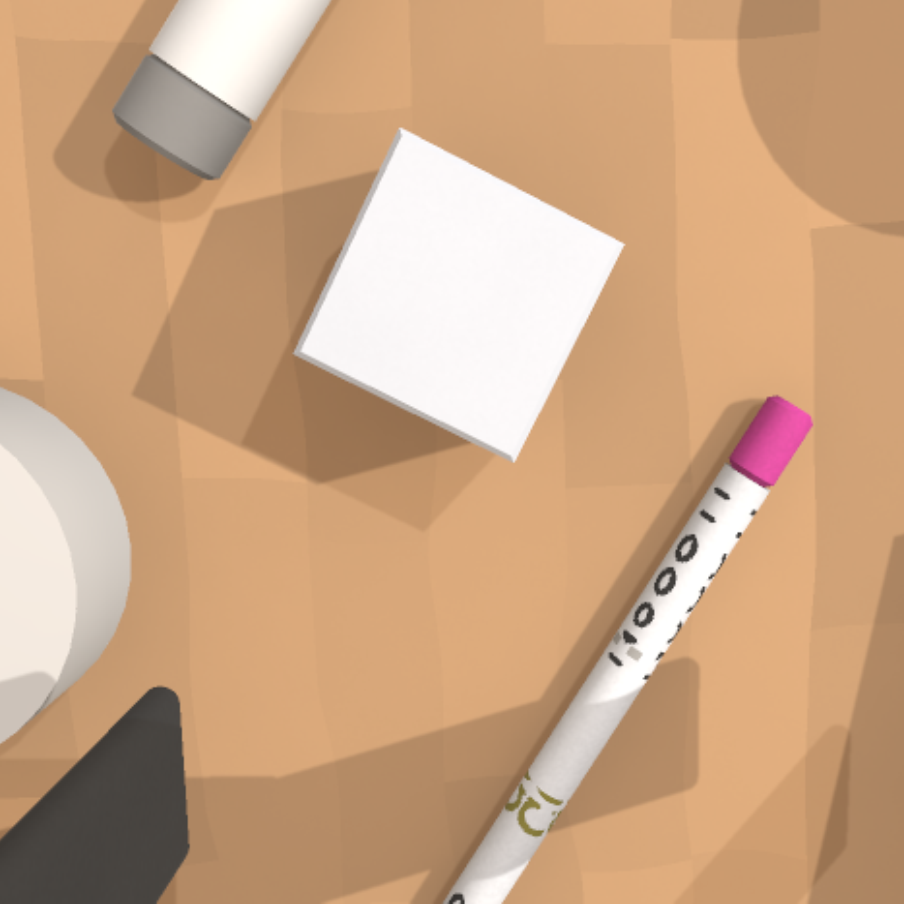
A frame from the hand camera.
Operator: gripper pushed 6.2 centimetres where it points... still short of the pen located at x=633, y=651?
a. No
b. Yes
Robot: a
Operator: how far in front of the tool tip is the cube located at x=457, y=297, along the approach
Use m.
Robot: 0.012 metres
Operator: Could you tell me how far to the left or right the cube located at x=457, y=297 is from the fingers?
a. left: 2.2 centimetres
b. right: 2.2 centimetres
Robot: a
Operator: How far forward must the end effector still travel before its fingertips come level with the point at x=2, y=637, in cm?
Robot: 2.2 centimetres
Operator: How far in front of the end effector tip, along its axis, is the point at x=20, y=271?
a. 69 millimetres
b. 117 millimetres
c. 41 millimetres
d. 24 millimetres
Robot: c
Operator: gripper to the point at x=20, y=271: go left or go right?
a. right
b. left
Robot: b
